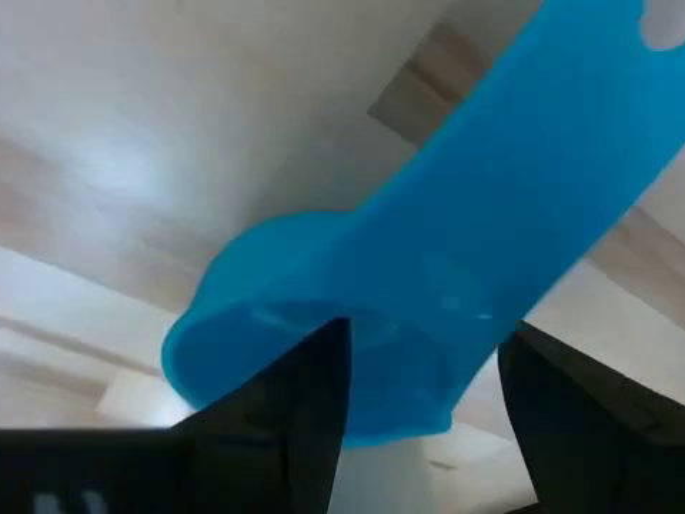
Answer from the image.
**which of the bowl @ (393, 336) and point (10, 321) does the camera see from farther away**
Point (10, 321).

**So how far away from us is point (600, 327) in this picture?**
About 14.7 centimetres.

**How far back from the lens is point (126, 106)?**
About 10.1 centimetres.

